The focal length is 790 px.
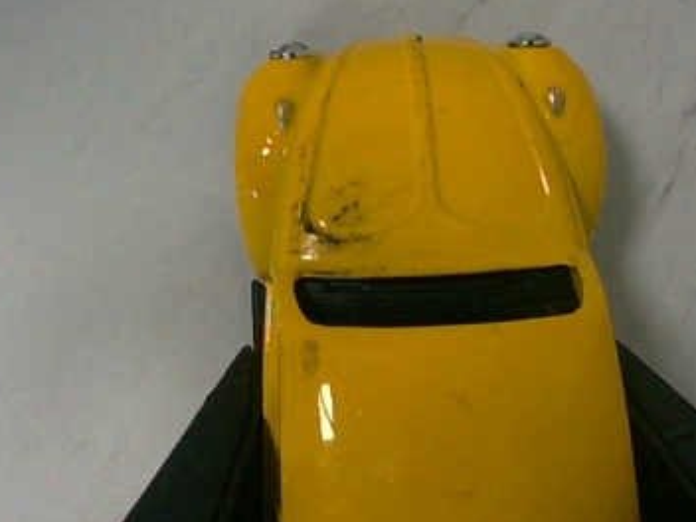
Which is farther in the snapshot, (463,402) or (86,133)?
(86,133)

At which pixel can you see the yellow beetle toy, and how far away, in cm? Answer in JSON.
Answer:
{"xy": [434, 360], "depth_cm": 8.1}

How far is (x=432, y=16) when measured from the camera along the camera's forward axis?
4.72 inches

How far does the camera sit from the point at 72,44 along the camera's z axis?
118 millimetres

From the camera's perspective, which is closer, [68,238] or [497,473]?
[497,473]

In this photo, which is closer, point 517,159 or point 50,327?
point 517,159

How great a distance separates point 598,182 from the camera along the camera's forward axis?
0.10 meters

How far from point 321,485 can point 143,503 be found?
0.055 ft

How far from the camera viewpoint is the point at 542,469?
7.8 cm

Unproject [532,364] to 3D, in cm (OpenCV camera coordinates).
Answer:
(1.9, 1.0, 8.2)

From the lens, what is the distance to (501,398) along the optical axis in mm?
80

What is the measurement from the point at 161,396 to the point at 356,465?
0.146 ft

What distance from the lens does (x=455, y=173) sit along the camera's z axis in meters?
0.09

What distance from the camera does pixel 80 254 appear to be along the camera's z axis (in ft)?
0.38

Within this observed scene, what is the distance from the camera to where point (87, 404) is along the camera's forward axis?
113 mm

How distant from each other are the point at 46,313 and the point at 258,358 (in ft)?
0.13

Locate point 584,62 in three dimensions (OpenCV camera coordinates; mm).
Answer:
(36, -31, 120)

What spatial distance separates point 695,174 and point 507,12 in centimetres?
3.8
